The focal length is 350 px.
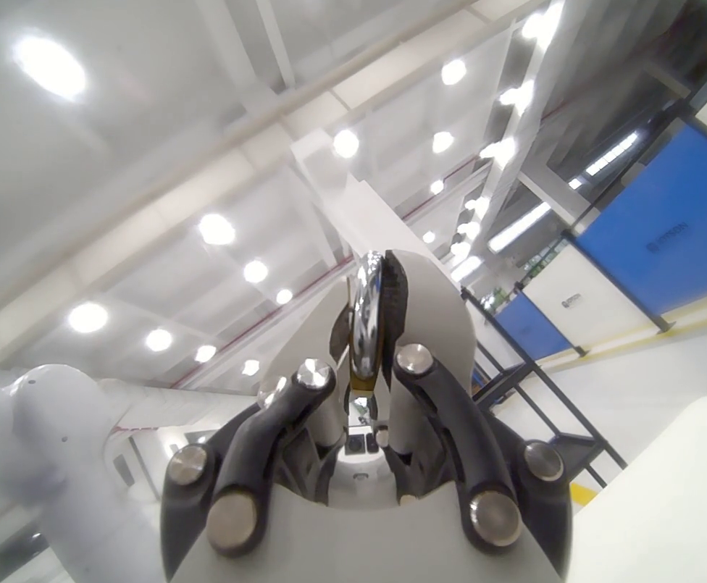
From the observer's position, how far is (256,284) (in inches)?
176.69

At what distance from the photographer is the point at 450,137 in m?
4.092

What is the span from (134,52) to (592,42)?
15.807 feet

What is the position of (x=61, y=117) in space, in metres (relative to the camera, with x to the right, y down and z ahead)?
(-1.939, -1.154, 2.300)

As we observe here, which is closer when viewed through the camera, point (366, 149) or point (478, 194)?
point (366, 149)

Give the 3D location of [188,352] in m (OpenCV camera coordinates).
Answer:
(-2.170, 0.789, 4.790)

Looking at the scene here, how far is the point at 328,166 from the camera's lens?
307.2 cm

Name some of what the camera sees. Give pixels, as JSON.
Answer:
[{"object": "lock", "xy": [364, 320]}]

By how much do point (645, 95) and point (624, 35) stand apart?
938 millimetres

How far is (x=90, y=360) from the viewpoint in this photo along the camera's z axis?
3865 millimetres

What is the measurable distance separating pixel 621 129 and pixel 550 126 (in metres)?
1.137

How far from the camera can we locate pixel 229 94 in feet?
9.105

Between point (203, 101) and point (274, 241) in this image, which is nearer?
point (203, 101)

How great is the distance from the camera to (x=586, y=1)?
2.998 metres

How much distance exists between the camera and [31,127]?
7.351 ft

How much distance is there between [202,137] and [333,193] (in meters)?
1.200

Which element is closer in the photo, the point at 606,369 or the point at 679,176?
the point at 679,176

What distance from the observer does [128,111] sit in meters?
2.497
